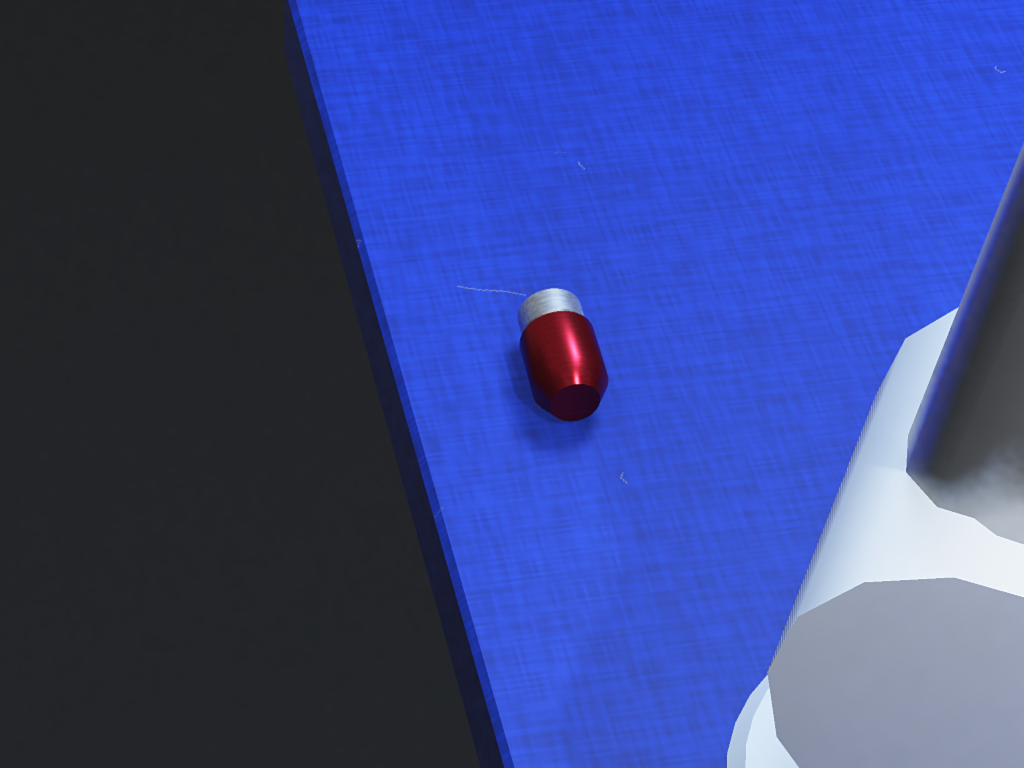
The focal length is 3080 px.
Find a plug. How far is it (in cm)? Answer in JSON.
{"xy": [561, 355], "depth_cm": 83.3}
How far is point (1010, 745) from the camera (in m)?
0.632
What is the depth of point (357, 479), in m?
1.995
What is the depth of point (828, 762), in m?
0.654
